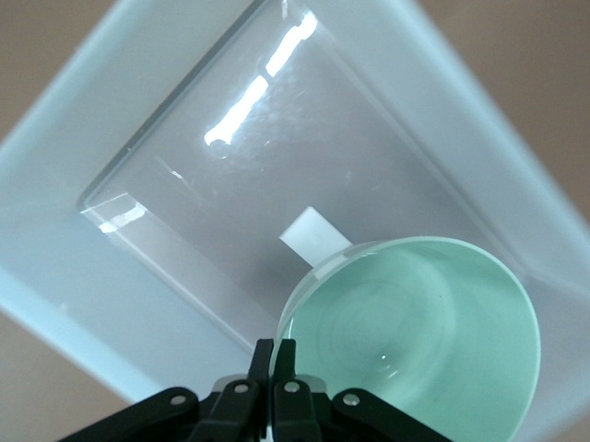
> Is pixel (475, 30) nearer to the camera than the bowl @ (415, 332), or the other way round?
the bowl @ (415, 332)
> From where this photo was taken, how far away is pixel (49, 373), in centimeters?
31.0cm
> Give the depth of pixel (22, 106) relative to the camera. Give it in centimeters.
25.4cm
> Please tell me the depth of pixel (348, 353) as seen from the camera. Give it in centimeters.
21.2cm
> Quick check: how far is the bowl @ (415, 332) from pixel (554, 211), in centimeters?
15.9cm
